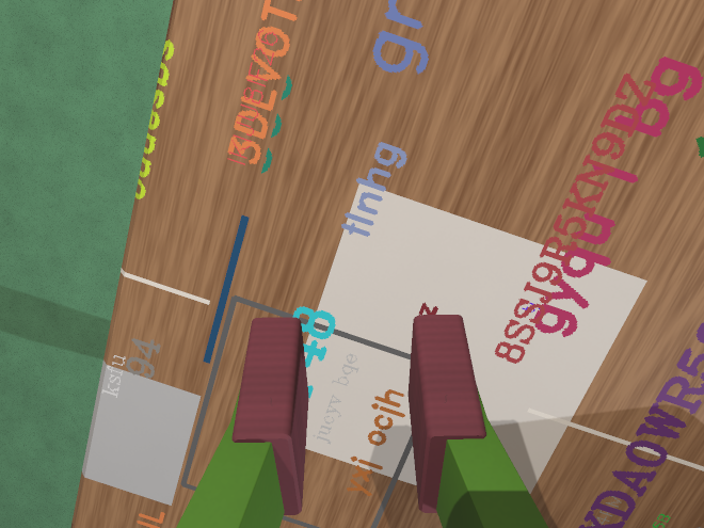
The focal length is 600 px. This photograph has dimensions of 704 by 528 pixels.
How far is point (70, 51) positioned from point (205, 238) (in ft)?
3.19

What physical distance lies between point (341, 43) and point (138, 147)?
956mm

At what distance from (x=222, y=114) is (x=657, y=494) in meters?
0.17

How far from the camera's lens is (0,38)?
97.8cm

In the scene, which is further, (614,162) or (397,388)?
(397,388)

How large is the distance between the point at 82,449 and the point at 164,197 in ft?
4.16

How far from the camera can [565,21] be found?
13.8 cm

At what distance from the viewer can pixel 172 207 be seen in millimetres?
163

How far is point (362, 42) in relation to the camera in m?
0.14

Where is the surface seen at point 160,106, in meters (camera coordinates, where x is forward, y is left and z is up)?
(0.154, 0.049, 0.041)

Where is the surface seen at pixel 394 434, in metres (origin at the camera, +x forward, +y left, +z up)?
(0.180, -0.013, -0.052)

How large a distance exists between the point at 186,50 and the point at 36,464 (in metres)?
1.38

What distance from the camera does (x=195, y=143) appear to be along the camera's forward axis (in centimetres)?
15.6

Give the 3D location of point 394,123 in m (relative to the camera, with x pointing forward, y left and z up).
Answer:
(0.149, -0.011, 0.035)

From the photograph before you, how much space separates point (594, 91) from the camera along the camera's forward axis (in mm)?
142

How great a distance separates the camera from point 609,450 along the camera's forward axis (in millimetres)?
175

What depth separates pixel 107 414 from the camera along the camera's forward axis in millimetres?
188

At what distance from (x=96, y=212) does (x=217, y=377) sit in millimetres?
986

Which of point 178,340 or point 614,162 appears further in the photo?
point 178,340

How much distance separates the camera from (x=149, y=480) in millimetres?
196
